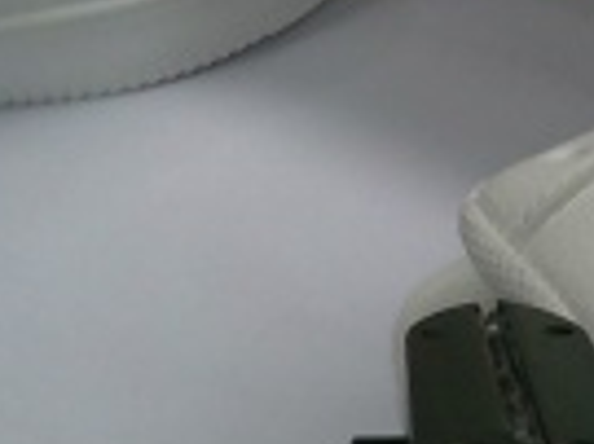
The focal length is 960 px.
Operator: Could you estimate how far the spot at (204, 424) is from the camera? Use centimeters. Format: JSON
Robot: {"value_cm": 20.4}
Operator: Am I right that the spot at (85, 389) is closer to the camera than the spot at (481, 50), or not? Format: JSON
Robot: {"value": true}
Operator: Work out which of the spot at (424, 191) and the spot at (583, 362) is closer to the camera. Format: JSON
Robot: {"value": "spot at (583, 362)"}
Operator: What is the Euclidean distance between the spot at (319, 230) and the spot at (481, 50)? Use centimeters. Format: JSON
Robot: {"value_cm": 8.6}
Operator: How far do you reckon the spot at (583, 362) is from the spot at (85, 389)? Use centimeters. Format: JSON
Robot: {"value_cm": 13.9}
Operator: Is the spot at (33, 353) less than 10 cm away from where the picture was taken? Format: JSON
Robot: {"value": false}
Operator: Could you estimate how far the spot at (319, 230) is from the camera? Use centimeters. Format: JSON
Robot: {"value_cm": 24.1}
